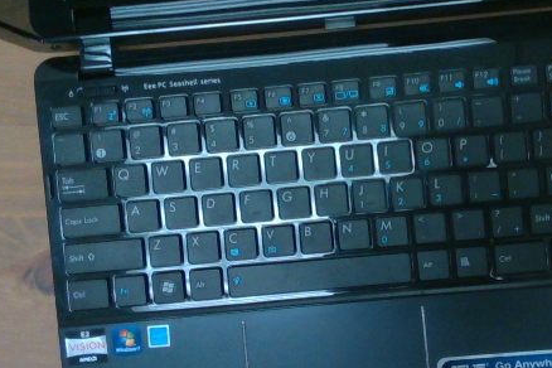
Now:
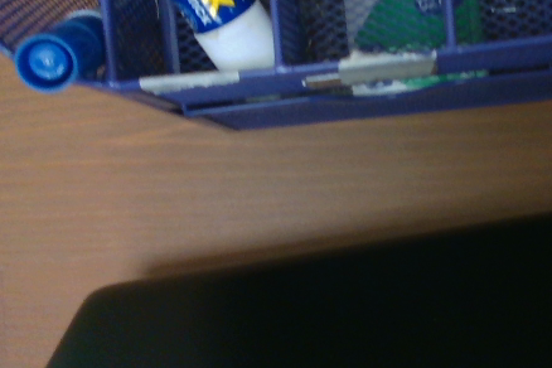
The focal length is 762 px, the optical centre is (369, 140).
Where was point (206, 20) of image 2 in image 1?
out of view
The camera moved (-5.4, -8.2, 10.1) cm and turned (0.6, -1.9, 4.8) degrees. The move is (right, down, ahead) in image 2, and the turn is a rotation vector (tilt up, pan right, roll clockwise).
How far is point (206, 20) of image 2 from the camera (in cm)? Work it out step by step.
In image 1: out of view, so can't triangulate
Depth by eye: about 20.7 cm
